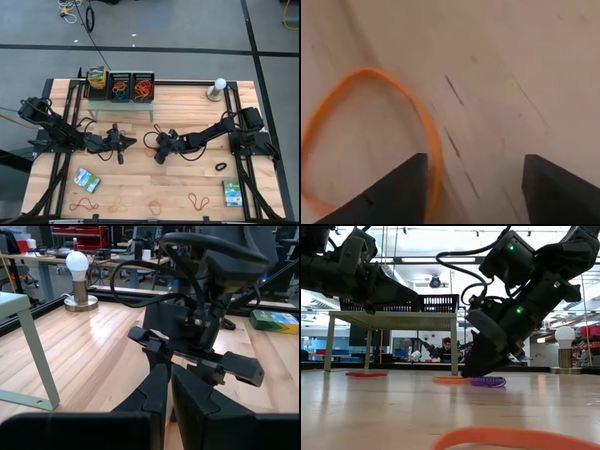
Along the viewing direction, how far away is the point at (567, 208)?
75 mm
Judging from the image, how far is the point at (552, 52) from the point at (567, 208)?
67 mm
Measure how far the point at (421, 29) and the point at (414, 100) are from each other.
32 mm
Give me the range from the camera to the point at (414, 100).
123 mm
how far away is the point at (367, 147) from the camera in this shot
120 mm
